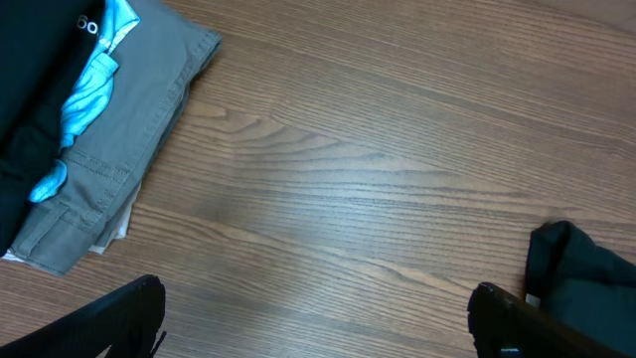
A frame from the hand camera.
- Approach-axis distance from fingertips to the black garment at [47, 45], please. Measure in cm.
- ~18.3 centimeters
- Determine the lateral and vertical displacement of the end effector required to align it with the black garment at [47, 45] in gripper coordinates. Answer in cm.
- Left: 20.0 centimeters, up: 5.8 centimeters
